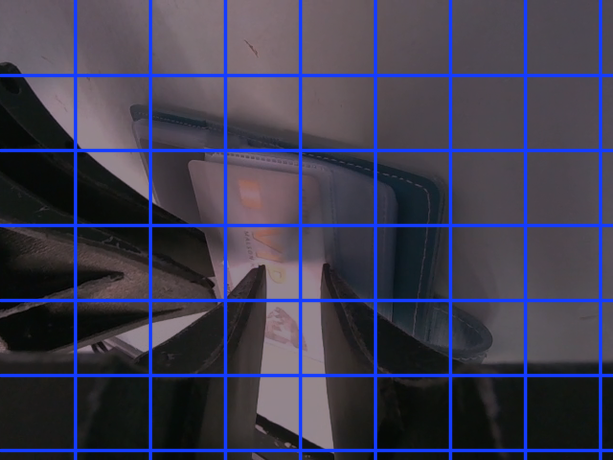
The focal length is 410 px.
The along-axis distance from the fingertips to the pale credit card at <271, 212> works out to 1.8 centimeters.
